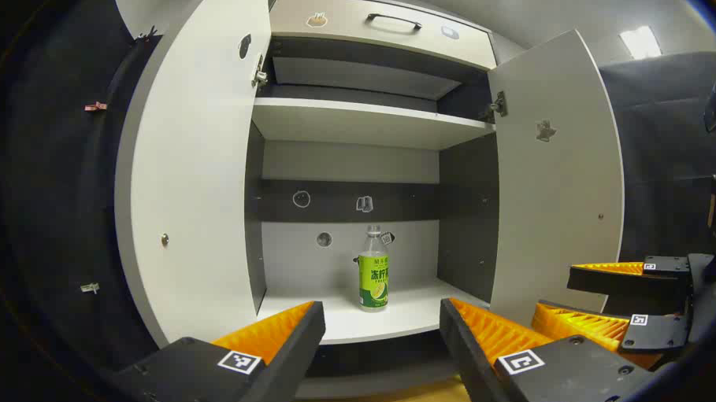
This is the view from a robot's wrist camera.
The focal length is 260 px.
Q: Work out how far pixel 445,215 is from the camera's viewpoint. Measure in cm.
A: 67.2
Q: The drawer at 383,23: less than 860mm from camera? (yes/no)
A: Yes
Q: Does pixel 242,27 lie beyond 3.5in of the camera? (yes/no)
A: Yes
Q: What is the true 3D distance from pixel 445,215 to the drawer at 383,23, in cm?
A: 57.0
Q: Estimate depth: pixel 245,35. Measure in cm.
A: 22.4
